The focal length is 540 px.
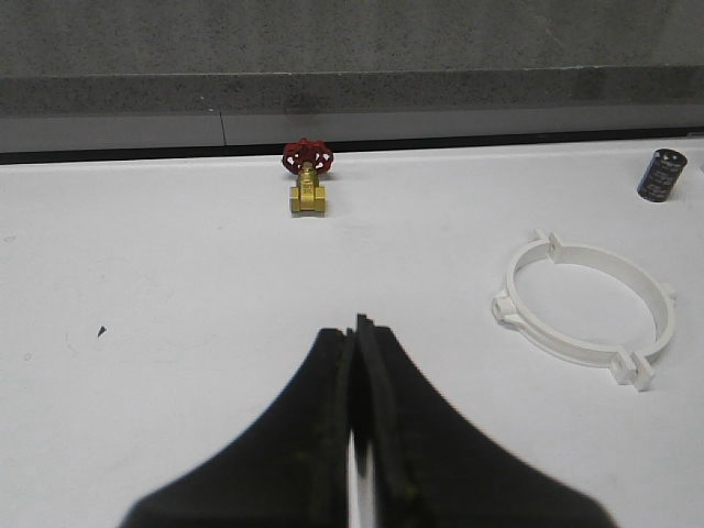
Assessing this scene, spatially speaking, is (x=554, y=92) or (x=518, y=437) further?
(x=554, y=92)

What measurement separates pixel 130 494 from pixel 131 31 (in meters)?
0.470

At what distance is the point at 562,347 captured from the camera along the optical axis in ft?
1.328

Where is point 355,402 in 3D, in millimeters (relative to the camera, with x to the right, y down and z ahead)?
(1, 33, 111)

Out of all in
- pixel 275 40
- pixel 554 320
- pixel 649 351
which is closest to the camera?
pixel 649 351

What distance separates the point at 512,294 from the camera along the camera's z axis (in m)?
0.435

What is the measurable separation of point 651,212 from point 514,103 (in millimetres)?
175

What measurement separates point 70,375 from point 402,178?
35.2 centimetres

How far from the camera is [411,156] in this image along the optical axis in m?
0.601

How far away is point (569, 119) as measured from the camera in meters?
0.606

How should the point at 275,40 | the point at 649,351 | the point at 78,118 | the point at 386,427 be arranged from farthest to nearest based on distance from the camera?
the point at 275,40 → the point at 78,118 → the point at 649,351 → the point at 386,427

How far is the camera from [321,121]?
57.8 centimetres

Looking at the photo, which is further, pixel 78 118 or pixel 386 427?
pixel 78 118

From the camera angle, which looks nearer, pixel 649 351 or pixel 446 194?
pixel 649 351

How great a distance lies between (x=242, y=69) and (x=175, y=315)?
0.251 metres

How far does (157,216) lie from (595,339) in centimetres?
40.0

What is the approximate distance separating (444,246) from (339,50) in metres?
0.241

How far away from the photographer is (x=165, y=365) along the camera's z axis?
1.299 ft

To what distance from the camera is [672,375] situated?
40.1 centimetres

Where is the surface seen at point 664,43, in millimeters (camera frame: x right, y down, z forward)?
(333, -209, 580)

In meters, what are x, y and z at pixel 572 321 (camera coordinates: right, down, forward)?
(0.177, 0.066, 0.437)

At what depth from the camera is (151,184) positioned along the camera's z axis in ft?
1.813

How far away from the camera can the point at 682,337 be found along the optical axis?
1.401 feet
